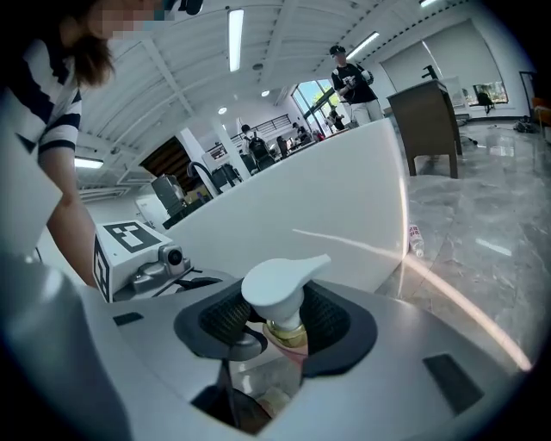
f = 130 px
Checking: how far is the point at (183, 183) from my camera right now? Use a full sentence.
The point at (183, 183) lies at roughly 322.5 centimetres from the camera.
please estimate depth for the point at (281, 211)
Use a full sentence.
The point at (281, 211) lies at roughly 22.7 centimetres from the camera.
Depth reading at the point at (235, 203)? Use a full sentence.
From the lens, the point at (235, 203) is about 20.1 centimetres away.
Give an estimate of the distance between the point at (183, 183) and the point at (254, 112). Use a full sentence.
Measured point to point, the point at (183, 183) and the point at (254, 112) are 296.8 centimetres apart.
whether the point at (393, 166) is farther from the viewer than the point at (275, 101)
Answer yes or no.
no
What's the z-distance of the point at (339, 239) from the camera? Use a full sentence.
The image puts the point at (339, 239) at a depth of 28.3 centimetres.
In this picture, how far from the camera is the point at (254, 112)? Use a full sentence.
The camera depth at the point at (254, 112) is 329.0 centimetres.
